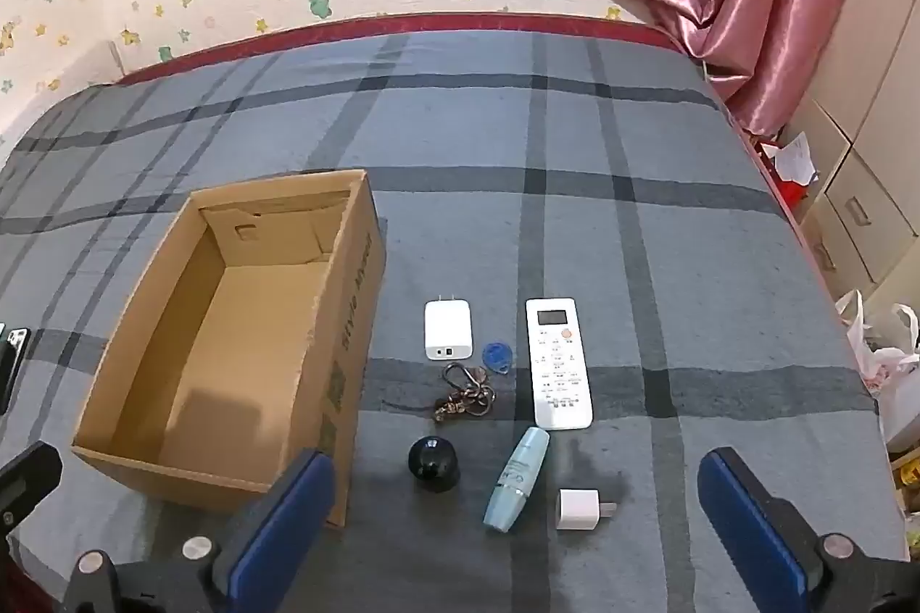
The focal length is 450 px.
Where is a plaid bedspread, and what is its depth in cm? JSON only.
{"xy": [533, 166], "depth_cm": 57.6}
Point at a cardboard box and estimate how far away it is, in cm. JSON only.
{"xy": [235, 356], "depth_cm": 39.0}
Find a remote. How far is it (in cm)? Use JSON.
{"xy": [562, 398], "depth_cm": 36.6}
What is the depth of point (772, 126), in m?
1.196
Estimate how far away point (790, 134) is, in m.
1.228
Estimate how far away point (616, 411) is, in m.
0.374
